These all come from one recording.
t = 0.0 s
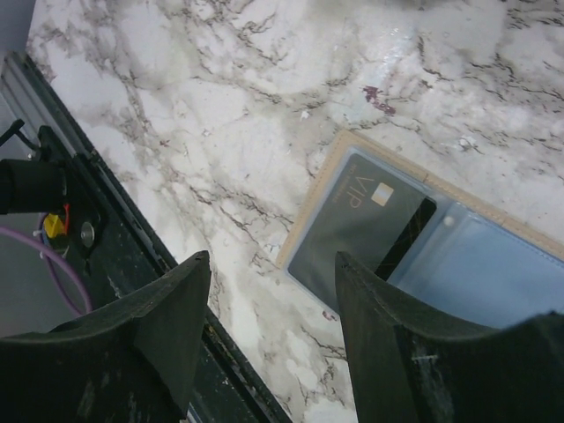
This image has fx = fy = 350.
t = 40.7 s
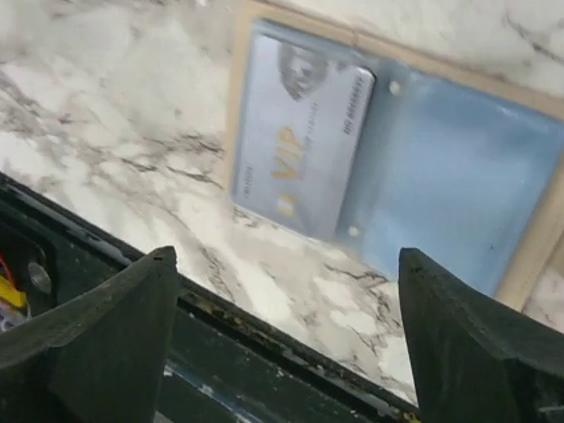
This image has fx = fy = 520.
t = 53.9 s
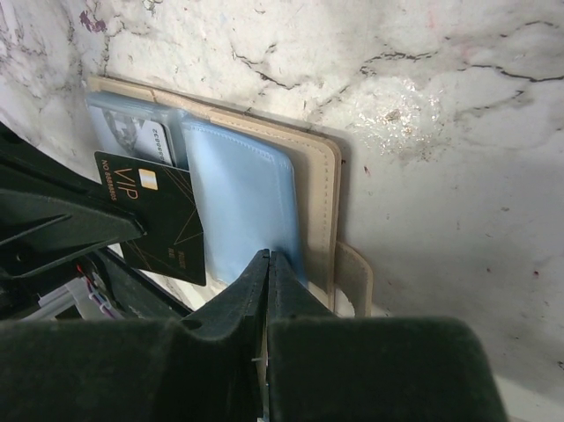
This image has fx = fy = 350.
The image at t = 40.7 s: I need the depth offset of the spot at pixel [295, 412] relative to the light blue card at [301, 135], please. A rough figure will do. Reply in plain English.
Compared with the light blue card at [301, 135], the spot at pixel [295, 412] is farther from the lens by 113 millimeters.
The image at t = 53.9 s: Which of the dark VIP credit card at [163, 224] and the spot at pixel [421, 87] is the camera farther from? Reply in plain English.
Seen from the camera, of the dark VIP credit card at [163, 224] and the spot at pixel [421, 87] the further one is the dark VIP credit card at [163, 224].
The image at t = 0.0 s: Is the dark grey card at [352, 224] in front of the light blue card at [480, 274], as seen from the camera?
no
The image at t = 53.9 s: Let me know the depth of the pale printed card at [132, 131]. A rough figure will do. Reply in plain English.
Along the camera's viewing axis, the pale printed card at [132, 131] is 165 millimeters out.
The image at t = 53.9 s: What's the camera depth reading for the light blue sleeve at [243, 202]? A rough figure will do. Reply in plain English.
The camera is separated from the light blue sleeve at [243, 202] by 144 millimeters.
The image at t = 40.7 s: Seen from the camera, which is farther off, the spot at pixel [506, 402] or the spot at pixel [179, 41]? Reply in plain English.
Between the spot at pixel [506, 402] and the spot at pixel [179, 41], the object deeper in the scene is the spot at pixel [179, 41].
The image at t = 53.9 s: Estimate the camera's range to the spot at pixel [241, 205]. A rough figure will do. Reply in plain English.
The camera is separated from the spot at pixel [241, 205] by 146 millimeters.
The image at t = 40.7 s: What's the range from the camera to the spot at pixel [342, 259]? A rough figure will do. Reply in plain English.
Measured from the camera, the spot at pixel [342, 259] is 264 millimeters away.
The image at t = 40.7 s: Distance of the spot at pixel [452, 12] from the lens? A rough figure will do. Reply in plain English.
The spot at pixel [452, 12] appears at a camera distance of 185 millimeters.
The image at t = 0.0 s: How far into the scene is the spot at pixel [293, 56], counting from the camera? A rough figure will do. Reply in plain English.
The range from the camera to the spot at pixel [293, 56] is 233 millimeters.
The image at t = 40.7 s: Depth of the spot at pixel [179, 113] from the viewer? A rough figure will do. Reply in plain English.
The spot at pixel [179, 113] lies at roughly 288 millimeters from the camera.
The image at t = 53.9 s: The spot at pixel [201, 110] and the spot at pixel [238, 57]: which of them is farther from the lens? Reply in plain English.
Out of the spot at pixel [201, 110] and the spot at pixel [238, 57], the one further from the camera is the spot at pixel [201, 110].
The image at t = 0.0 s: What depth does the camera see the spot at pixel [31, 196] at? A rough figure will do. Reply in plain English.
The camera depth at the spot at pixel [31, 196] is 386 millimeters.
